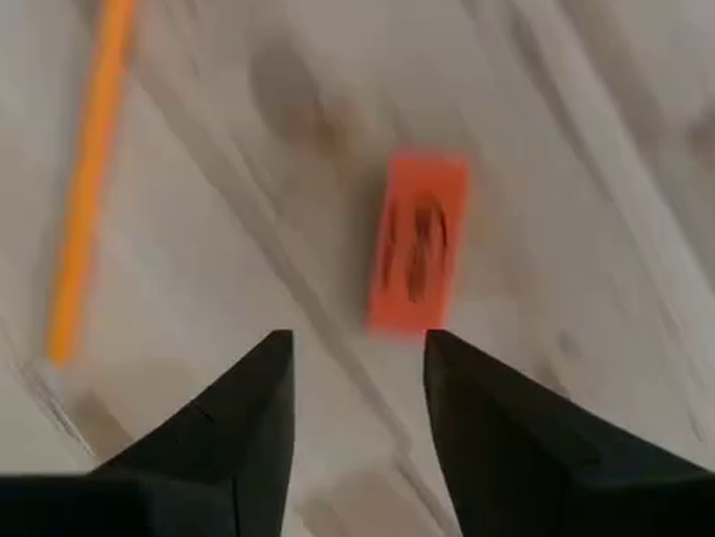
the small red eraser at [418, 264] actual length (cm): 4.7
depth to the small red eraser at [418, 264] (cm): 14.1
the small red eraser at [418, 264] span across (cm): 1.9
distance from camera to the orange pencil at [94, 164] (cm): 15.1
